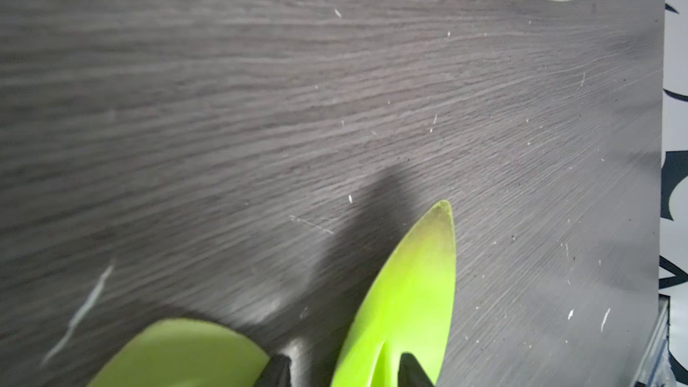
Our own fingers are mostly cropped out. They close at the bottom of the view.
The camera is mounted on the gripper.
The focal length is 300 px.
**Question:** The light green shovel at x=401, y=321: lateral and vertical shift needed to align the TCP?
**Answer:** You'd go 2.4 cm to the right and 0.2 cm up.

**Question:** What is the projected distance from the fingertips to the light green shovel at x=401, y=321 along the approach direction?
**Answer:** Approximately 1.8 cm.

